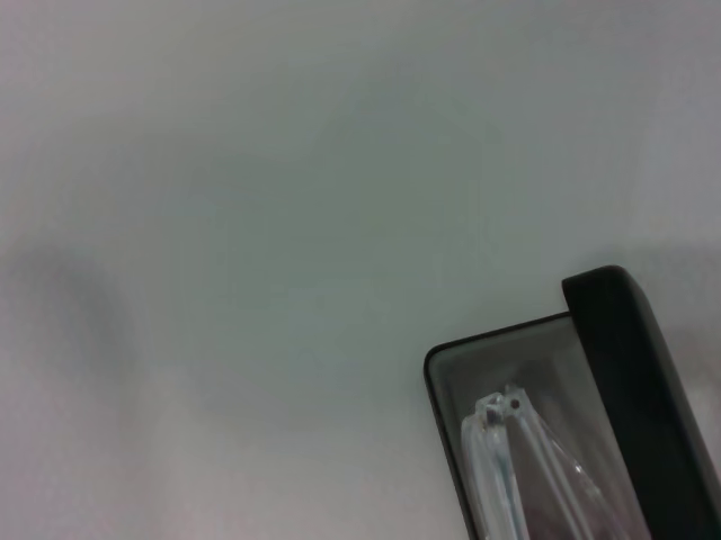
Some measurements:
What's the distance from my viewpoint to the spot at 495,282? Measure in centimeters. Roughly is fine. Write numbers in words.
twenty-eight centimetres
Roughly how far is the spot at 379,69 from the spot at 478,277 in the actual scene? Measure in centimeters. Roughly is fine. Write numbers in words.
ten centimetres
Guess how far the spot at 473,78 is from the lens. Measure in centimeters. Roughly is fine. Write numbers in words.
thirty centimetres
Looking at this photo, what's the depth of the spot at 380,178? Measure in centimeters. Roughly is fine. Write numbers in words.
twenty-nine centimetres
camera to the spot at 478,277 distance pls
Measure in centimeters. Roughly is fine. Write numbers in words.
twenty-eight centimetres
Could you tell me how far apart the spot at 380,178 and the spot at 495,282 really are? Measure in centimeters. Roughly is fine. Write numbers in words.
seven centimetres
What's the length of the vector from the spot at 473,78 to the spot at 52,264? Measure in centimeters. Roughly is fine. Write numbers in words.
twenty centimetres
Please tell me the depth of the spot at 52,264 as seen from the camera. Measure in centimeters. Roughly is fine. Write numbers in words.
twenty-nine centimetres
